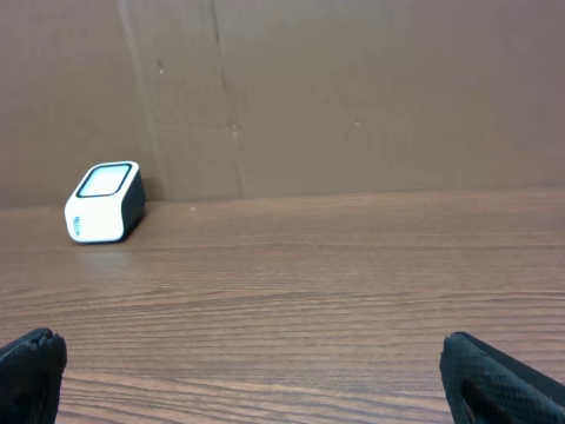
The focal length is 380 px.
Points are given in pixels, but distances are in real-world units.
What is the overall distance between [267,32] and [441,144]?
30.0 cm

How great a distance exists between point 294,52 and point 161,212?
33.0cm

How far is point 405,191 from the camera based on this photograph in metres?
0.610

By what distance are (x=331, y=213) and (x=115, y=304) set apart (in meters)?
0.315

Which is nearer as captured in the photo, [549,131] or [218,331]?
[218,331]

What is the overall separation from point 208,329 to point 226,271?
9.8cm

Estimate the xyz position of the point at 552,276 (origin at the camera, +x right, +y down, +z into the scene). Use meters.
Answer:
(0.269, 0.064, 0.395)

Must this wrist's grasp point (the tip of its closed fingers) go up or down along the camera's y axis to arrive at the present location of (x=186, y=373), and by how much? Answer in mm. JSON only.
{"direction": "down", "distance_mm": 104}

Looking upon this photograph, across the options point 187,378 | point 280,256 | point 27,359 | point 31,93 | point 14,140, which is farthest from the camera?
point 14,140

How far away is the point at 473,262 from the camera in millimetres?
427

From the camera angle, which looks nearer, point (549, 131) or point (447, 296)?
point (447, 296)

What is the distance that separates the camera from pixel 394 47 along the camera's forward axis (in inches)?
20.68

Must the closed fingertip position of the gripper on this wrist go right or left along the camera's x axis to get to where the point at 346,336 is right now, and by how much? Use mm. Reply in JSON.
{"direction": "right", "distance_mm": 63}

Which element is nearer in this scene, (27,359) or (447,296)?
(27,359)

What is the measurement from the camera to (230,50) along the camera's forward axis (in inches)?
21.82

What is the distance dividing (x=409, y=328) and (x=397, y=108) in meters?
0.334

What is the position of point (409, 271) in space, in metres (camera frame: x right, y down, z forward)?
(0.137, 0.065, 0.424)

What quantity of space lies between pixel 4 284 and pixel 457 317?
1.764 ft

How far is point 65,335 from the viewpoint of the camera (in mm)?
379

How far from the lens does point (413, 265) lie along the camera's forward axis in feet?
1.420

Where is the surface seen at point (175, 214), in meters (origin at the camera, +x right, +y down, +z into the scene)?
(-0.175, 0.005, 0.618)

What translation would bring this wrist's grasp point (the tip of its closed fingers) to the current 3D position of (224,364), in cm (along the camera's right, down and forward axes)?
(-4.5, 9.7, 23.3)

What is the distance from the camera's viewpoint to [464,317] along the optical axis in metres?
0.355

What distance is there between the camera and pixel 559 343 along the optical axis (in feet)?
1.046

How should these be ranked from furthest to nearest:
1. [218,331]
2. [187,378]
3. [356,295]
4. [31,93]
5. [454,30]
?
[31,93] → [454,30] → [356,295] → [218,331] → [187,378]

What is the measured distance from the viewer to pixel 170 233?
21.99 inches

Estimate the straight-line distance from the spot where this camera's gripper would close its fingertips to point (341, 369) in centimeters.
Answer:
24.4
